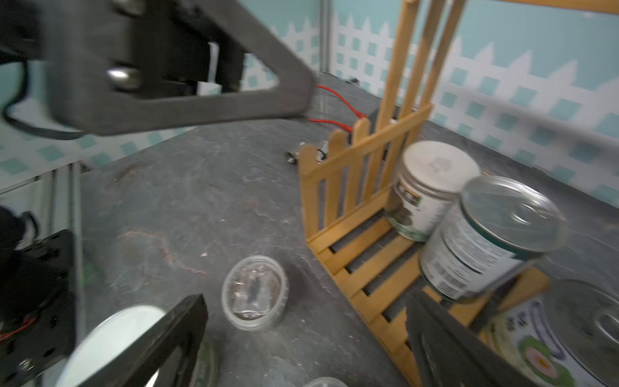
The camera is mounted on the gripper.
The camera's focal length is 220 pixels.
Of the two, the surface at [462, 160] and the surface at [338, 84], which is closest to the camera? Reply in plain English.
The surface at [462, 160] is closest.
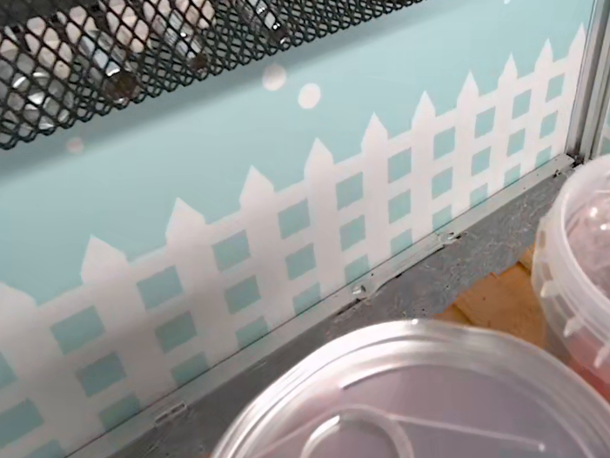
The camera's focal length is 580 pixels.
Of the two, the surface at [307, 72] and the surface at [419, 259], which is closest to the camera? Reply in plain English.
The surface at [307, 72] is closest.
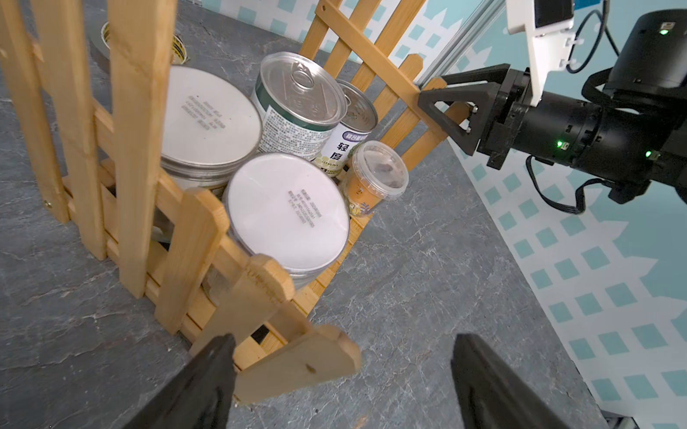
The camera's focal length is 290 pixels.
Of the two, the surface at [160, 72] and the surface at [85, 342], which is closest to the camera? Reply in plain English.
The surface at [160, 72] is closest.
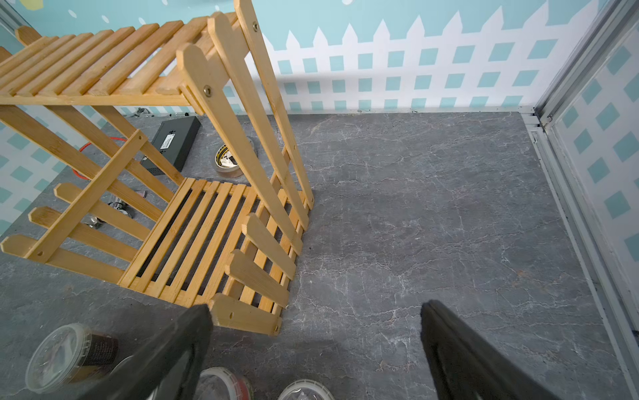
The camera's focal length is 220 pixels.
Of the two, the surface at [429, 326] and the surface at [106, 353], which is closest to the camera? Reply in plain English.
The surface at [429, 326] is closest.
